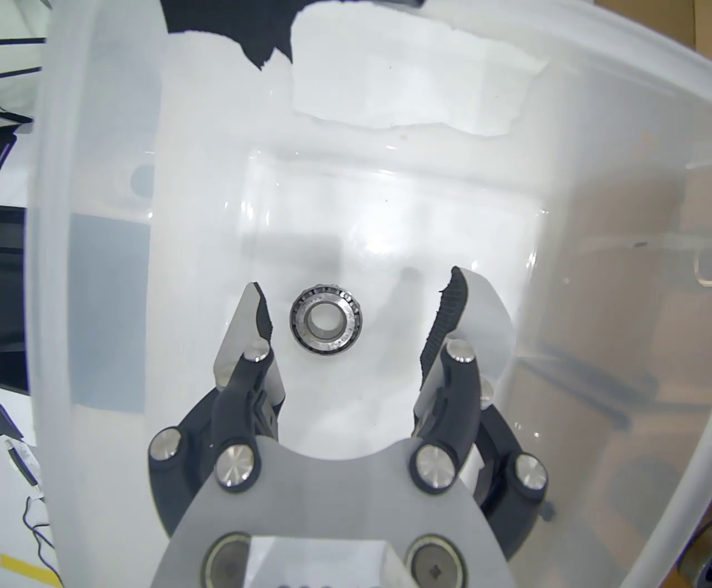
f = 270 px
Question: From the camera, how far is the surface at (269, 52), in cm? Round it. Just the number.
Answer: 7

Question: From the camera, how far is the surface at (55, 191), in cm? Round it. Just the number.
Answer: 14

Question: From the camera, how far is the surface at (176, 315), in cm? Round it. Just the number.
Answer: 15

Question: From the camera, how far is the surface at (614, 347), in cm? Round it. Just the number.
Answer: 10

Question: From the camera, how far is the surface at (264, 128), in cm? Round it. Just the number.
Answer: 13

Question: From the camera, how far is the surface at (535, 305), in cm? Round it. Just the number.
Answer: 15

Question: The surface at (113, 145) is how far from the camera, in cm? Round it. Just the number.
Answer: 14

